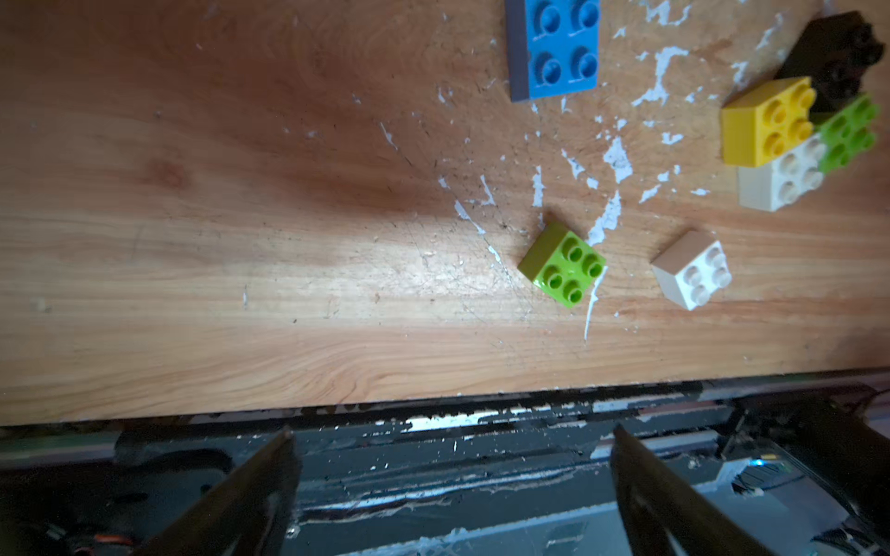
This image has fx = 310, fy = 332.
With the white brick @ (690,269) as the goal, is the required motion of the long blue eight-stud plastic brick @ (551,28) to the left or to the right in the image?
right
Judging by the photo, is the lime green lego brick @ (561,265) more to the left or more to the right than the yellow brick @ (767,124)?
left
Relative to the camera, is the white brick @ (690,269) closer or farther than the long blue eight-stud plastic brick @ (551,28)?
farther
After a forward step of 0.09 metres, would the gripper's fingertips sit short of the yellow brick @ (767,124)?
yes
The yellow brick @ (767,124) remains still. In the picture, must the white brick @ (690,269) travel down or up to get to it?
up
